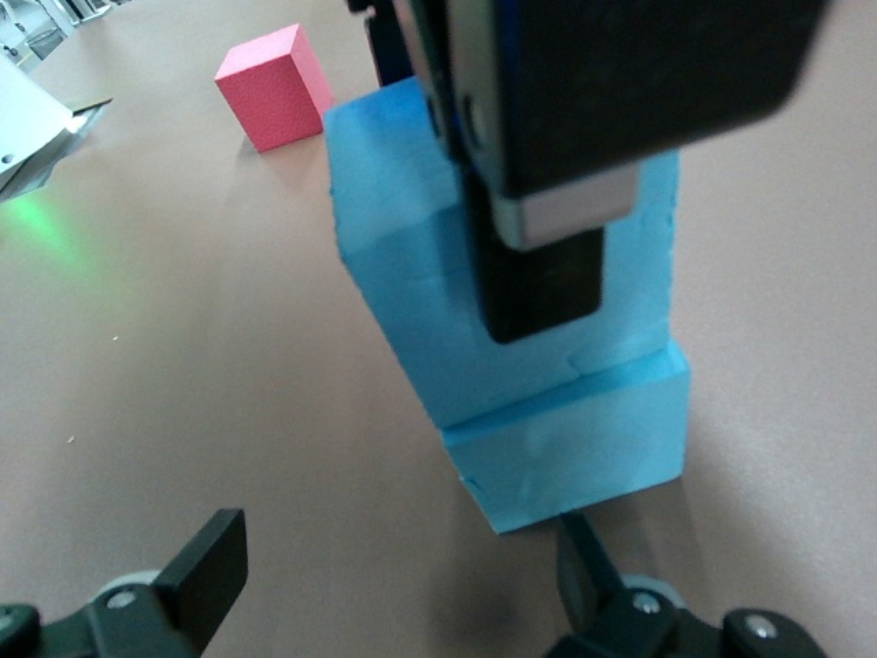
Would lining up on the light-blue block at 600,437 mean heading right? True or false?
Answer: true
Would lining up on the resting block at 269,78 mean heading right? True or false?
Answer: false
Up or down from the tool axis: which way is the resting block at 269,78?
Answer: Move the gripper up.
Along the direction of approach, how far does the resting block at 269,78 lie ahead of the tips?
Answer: Around 24.1 cm to go.
